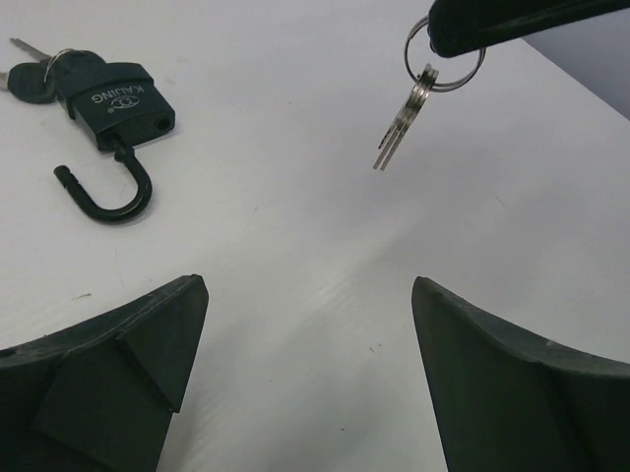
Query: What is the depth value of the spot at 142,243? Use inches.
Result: roughly 9 inches
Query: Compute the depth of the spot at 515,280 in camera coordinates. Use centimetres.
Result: roughly 28 centimetres
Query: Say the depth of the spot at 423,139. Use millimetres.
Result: roughly 341 millimetres
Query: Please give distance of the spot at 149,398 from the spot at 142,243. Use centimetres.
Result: roughly 13 centimetres
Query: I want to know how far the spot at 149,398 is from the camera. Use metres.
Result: roughly 0.10 metres
